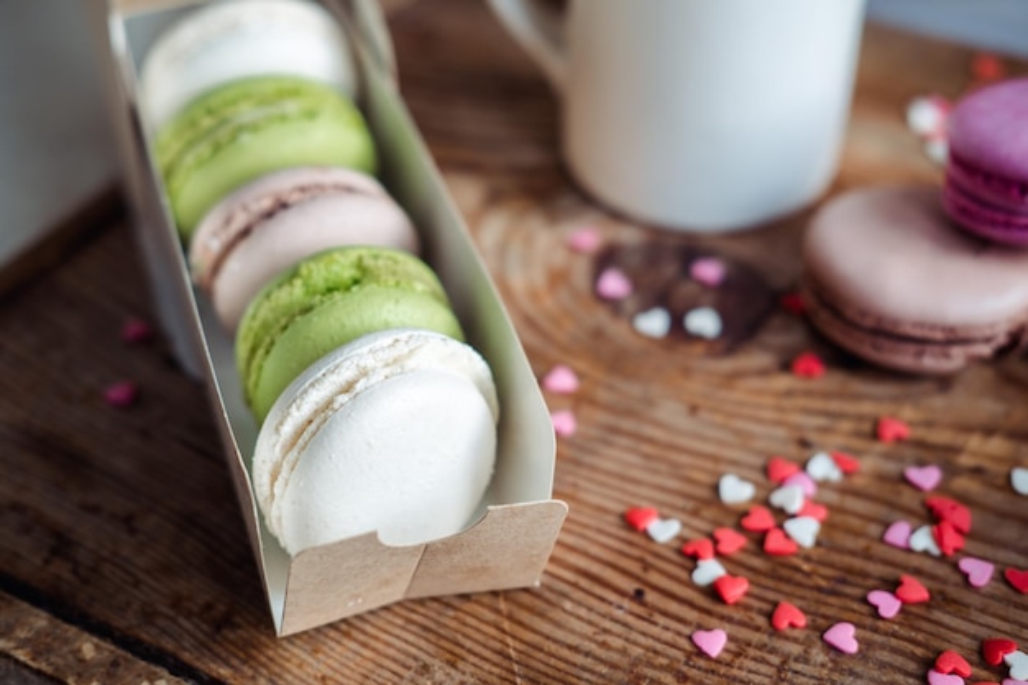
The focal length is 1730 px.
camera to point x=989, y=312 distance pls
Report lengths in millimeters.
Roughly 361 millimeters.
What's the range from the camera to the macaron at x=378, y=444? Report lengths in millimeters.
Roughly 311 millimeters.
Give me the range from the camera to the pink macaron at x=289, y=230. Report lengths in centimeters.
Roughly 34.8 centimeters.
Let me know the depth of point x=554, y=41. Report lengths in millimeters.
Roughly 427 millimeters.
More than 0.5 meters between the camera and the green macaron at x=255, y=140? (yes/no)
No.
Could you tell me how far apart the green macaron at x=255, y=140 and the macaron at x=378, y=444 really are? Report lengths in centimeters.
Roughly 8.6 centimeters.
